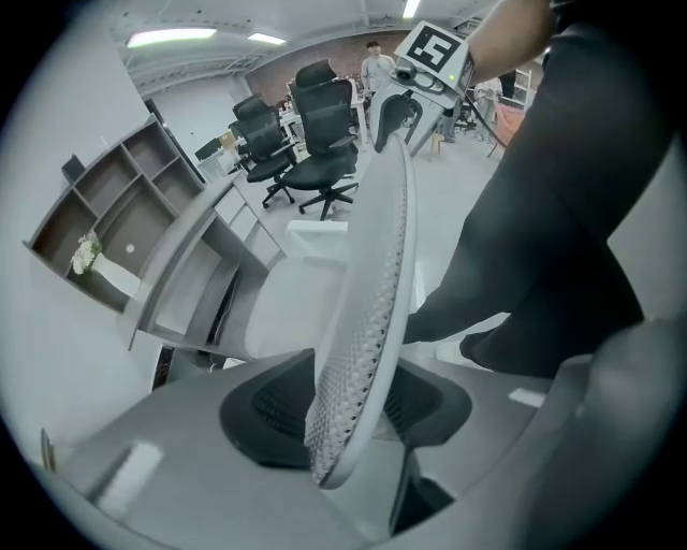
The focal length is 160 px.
Behind the spot at column 289, row 384, at a greater camera distance, sits the spot at column 440, row 254, by 1.009 meters.
Looking through the camera, the spot at column 245, row 237 is about 0.915 meters away.
The camera is separated from the spot at column 260, row 198 by 2.079 meters.
The spot at column 250, row 266 sits 1.163 meters from the camera.
The distance from the camera to the spot at column 204, row 226 is 0.636 meters.
The spot at column 245, row 304 appears at a camera distance of 1.176 meters.
